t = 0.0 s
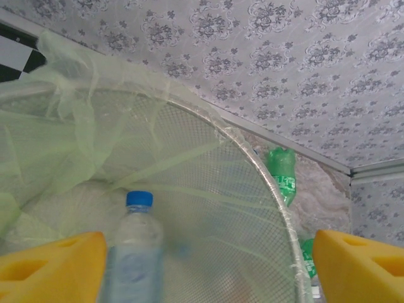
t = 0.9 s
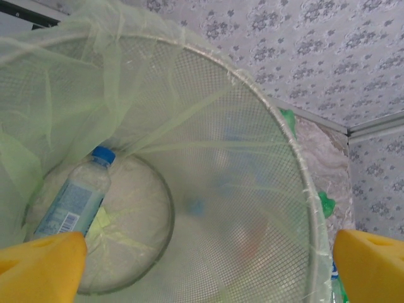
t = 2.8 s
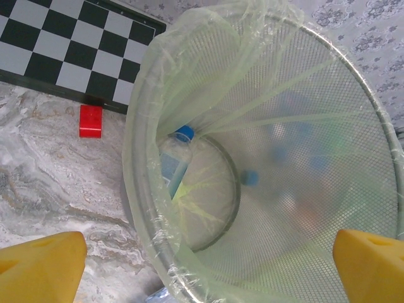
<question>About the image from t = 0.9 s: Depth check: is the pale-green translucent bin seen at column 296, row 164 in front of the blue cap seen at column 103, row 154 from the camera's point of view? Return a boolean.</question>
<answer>true</answer>
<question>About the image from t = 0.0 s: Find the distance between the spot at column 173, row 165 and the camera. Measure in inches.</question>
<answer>9.7</answer>
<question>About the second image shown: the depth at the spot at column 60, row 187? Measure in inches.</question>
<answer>13.8</answer>
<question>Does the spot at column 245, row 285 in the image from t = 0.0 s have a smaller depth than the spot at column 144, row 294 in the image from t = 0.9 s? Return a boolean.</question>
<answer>true</answer>
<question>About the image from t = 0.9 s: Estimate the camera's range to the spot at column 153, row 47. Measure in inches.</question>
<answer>6.8</answer>
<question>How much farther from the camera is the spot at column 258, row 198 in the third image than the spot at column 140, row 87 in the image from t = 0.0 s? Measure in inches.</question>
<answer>10.2</answer>
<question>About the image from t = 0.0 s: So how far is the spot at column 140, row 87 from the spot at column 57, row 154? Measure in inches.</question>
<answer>4.3</answer>
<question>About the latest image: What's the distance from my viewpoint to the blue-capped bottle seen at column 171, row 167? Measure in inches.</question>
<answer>14.9</answer>
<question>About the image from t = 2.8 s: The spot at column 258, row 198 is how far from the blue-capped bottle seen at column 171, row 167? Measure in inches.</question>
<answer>6.0</answer>
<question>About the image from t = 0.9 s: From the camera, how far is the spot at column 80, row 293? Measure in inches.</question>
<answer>13.4</answer>
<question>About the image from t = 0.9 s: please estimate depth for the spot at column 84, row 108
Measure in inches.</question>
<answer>8.6</answer>
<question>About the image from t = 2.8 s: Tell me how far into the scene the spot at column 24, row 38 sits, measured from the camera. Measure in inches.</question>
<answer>13.8</answer>
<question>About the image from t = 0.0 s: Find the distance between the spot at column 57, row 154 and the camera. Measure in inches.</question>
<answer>8.2</answer>
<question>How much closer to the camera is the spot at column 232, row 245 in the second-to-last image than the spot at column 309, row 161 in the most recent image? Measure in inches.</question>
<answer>2.0</answer>
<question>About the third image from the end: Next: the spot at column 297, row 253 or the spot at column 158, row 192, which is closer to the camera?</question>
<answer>spot at column 297, row 253</answer>
